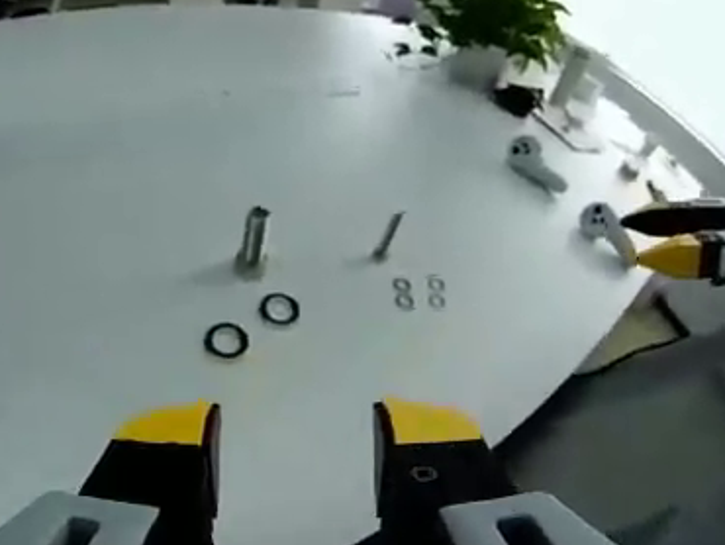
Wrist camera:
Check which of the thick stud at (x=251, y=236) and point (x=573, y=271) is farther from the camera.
Point (x=573, y=271).
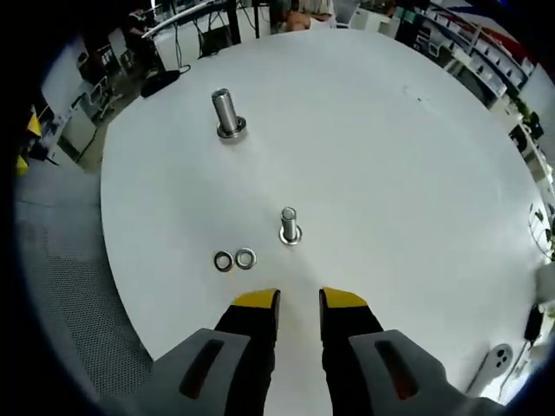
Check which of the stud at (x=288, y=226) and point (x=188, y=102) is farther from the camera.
Point (x=188, y=102).
